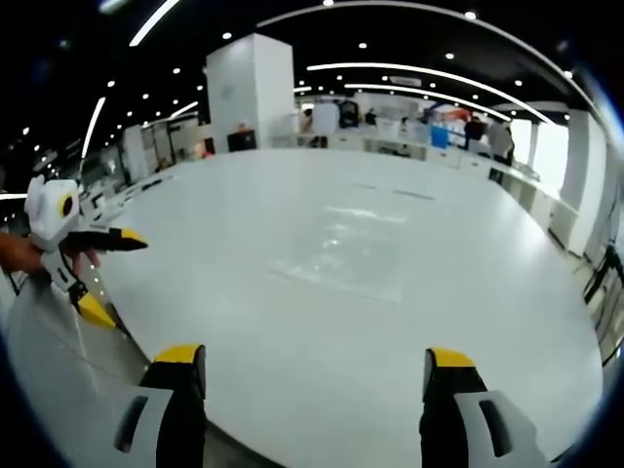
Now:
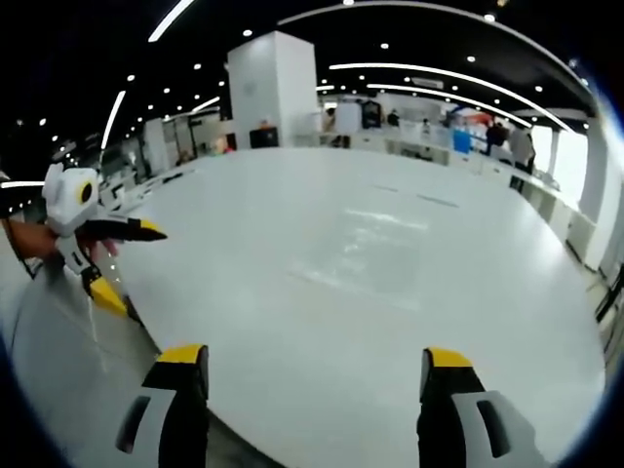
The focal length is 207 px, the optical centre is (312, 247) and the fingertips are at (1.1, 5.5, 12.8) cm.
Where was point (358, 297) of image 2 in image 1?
[340, 292]
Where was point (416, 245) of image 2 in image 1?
[396, 239]
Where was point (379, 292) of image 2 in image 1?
[361, 286]
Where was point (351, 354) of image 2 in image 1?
[338, 350]
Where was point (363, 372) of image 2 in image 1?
[353, 369]
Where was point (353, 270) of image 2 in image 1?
[333, 266]
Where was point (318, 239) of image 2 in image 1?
[297, 237]
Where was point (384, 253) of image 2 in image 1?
[364, 247]
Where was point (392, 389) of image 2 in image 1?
[386, 387]
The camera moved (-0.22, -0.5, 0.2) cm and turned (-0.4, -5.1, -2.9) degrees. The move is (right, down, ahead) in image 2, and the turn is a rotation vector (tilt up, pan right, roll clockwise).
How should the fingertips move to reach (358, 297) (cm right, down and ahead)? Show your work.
Match in image 1: (340, 292)
Lens distortion: small
Without the rotation = (340, 292) rotated by (0.4, 5.1, 2.9) degrees = (357, 293)
Disparity in y = 293 − 297 = -4 px, too small to triangulate
Depth ≈ 23.1 cm
Right of the camera ≈ 5.3 cm
Down from the camera ≈ 5.8 cm
From the fingertips = (right, down, depth) − fingertips = (5.3, 5.8, 23.1) − (1.1, 5.5, 12.8) = (4.2, 0.3, 10.3) cm
Would closing now pinch that exact spot? no
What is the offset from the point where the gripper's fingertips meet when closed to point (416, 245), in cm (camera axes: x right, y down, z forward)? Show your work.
Match in image 1: (396, 239)
Lens distortion: small
Without the rotation = (396, 239) rotated by (0.4, 5.1, 2.9) degrees = (419, 242)
Disparity in x = 419 − 416 = 3 px, too small to triangulate
Depth ≈ 30.8 cm
Right of the camera ≈ 17.0 cm
Down from the camera ≈ -0.4 cm
From the fingertips = (right, down, depth) − fingertips = (17.0, -0.4, 30.8) − (1.1, 5.5, 12.8) = (15.9, -5.9, 18.0) cm
Would closing now pinch that exact spot? no
